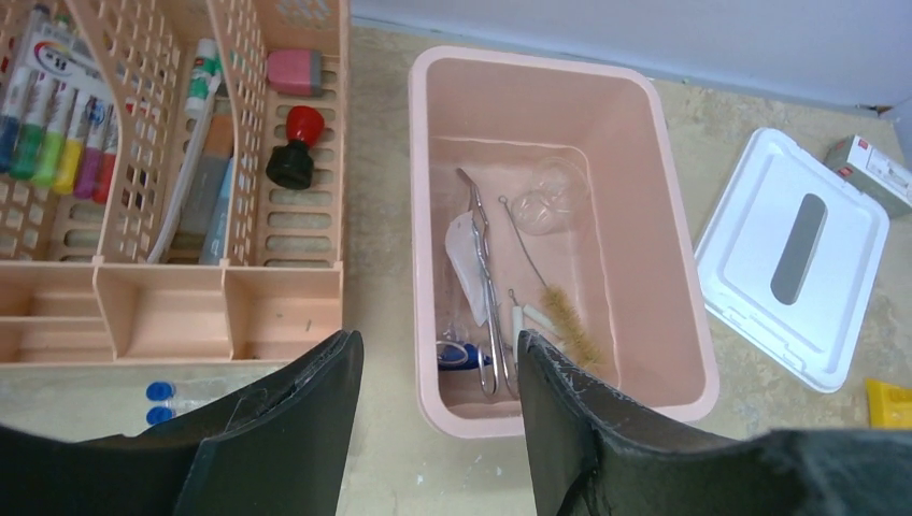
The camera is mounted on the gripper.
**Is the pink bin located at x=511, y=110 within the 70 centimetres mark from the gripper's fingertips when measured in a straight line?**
Yes

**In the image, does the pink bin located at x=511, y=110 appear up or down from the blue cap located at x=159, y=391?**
Up

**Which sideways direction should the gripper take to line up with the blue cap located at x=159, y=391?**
Left

